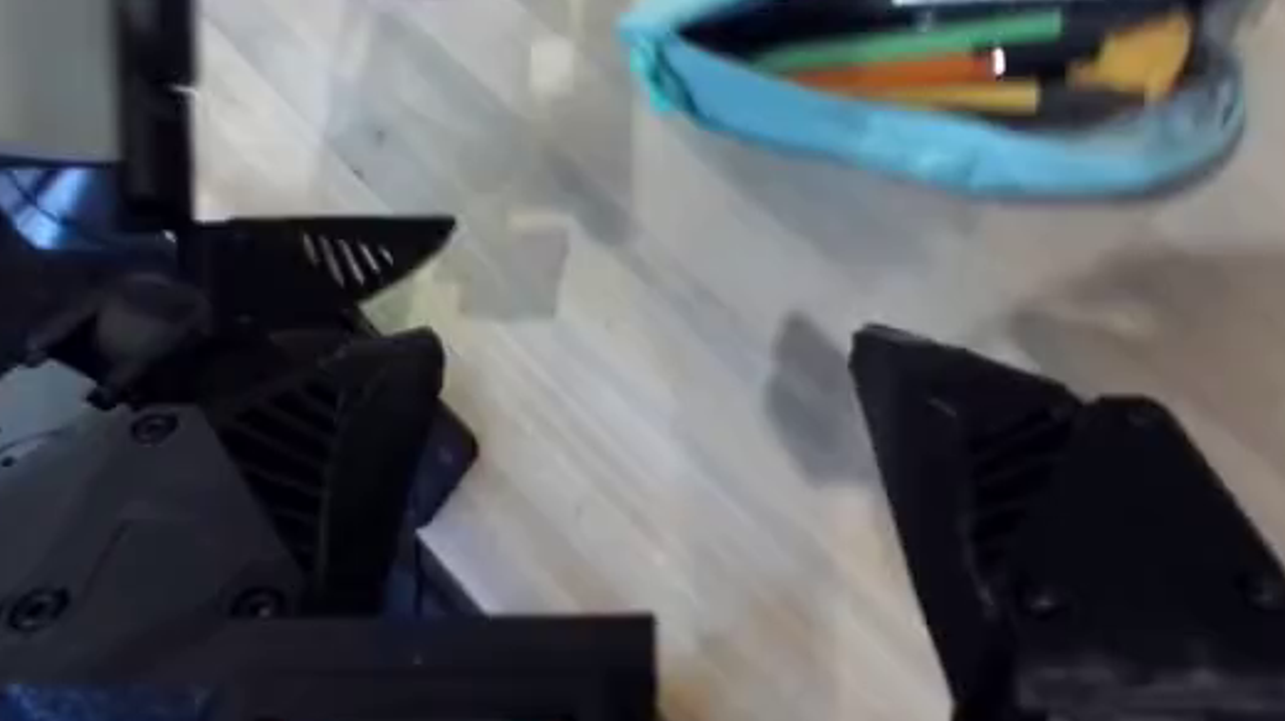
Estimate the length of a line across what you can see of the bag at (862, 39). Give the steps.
Actual span ~ 21.2 cm
Opposite edges: (621, 39), (1231, 39)
Span in pixels = 1231 - 621 = 610 px
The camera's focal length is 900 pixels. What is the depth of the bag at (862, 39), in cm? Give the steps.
Distance = focal length * actual span / span in pixels = 900 * 21.2 / 610 = 31.3 cm
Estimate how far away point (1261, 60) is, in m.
0.329
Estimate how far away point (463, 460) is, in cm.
48.2
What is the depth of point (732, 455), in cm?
42.2
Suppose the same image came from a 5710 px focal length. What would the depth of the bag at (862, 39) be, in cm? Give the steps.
Distance = focal length * actual span / span in pixels = 5710 * 21.2 / 610 = 198.4 cm
